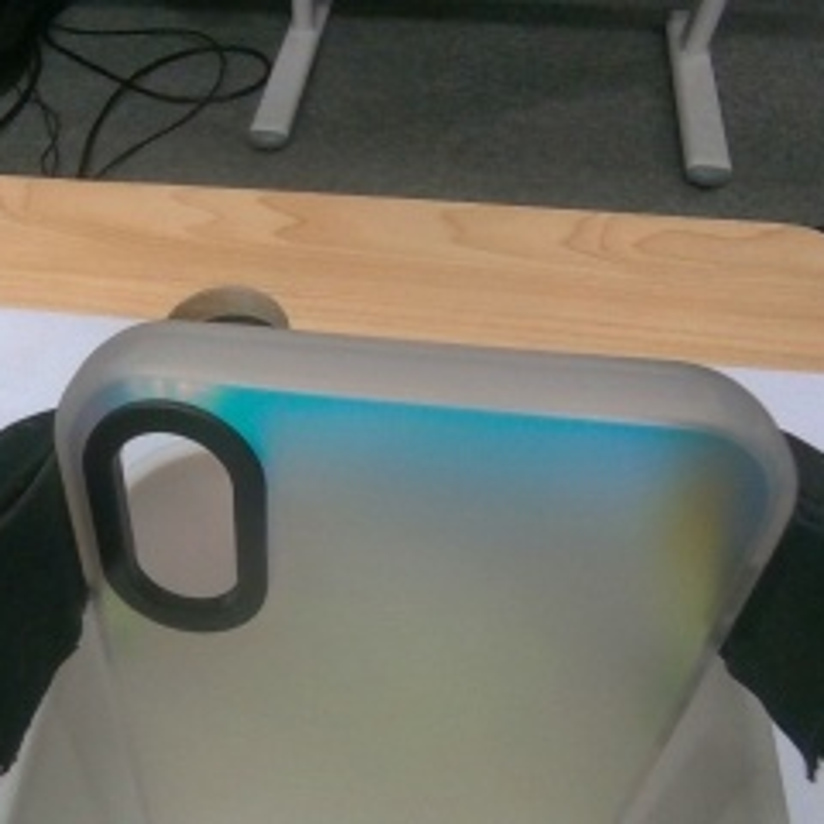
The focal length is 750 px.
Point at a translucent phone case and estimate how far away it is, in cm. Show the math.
Position in the image: (424, 660)
Edge pixels: (88, 569), (721, 623)
Apparent size = √((721 − 88)² + (623 − 569)²) = 635 px
True size ≈ 6.5 cm
Distance = focal length × true size / apparent size = 750 × 6.5 / 635 = 7.7 cm
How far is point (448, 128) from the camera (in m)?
1.35
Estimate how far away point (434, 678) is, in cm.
8.2
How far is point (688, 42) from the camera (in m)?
1.37
